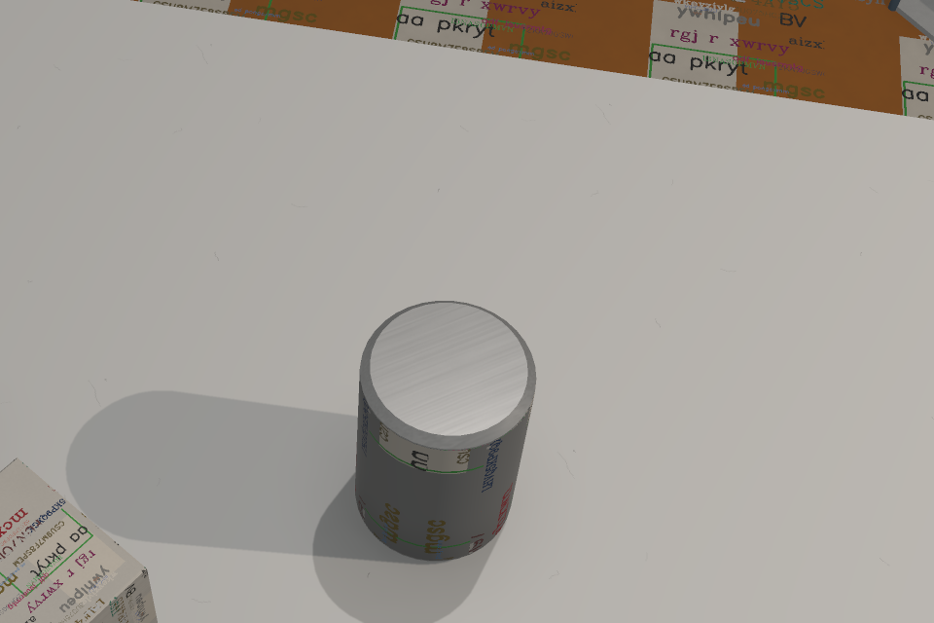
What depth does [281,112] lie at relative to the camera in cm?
87.3

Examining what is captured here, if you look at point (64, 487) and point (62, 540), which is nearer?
point (62, 540)

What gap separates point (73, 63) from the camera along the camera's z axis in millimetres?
882

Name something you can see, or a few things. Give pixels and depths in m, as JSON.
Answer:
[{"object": "can", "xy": [441, 428], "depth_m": 0.635}]

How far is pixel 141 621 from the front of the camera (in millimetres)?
542

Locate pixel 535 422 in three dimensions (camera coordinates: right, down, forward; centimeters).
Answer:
(3.4, 5.5, 77.0)

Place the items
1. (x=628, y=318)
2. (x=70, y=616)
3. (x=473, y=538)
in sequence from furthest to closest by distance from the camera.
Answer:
(x=628, y=318), (x=473, y=538), (x=70, y=616)

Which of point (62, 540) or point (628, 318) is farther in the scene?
point (628, 318)

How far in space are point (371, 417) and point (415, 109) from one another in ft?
0.926

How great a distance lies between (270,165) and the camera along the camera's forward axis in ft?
2.790

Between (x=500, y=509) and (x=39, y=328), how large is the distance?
0.252 metres

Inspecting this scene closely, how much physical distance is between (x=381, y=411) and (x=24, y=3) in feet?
1.341

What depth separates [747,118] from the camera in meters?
0.898

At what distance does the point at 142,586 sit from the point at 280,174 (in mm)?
363

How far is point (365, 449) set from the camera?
0.675 metres

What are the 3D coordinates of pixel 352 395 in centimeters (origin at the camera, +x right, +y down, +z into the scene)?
(-5.6, 4.1, 77.0)

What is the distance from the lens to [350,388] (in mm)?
773

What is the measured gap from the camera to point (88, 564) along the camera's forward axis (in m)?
0.518
